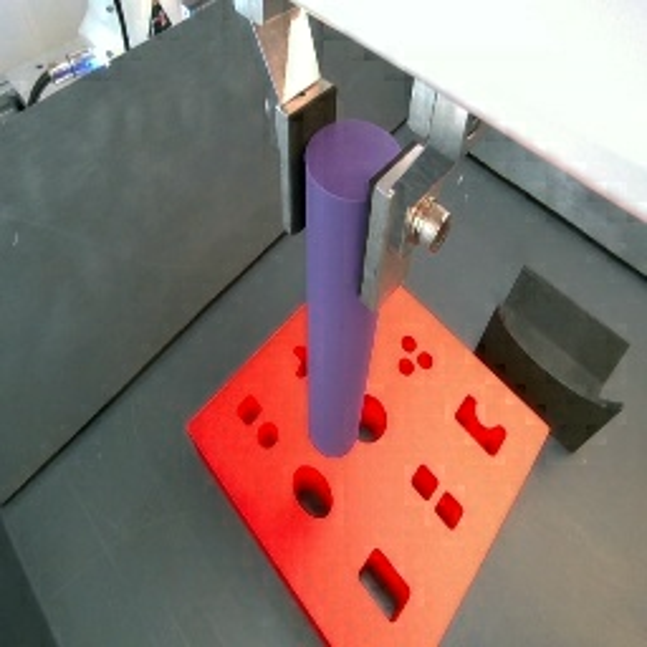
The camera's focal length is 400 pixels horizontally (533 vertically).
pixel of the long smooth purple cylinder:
[337, 284]
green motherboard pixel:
can't see any green motherboard
